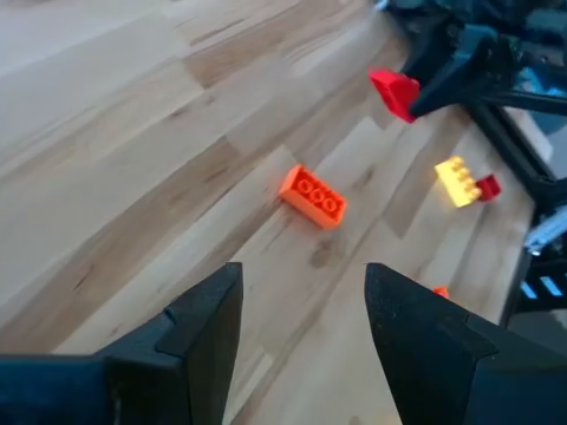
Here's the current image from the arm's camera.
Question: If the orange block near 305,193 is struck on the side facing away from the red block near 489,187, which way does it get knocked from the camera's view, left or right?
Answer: right

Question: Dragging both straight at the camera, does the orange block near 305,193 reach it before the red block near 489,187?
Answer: yes

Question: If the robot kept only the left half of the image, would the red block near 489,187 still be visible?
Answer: no

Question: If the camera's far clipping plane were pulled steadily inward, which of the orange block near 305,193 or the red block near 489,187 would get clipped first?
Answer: the red block

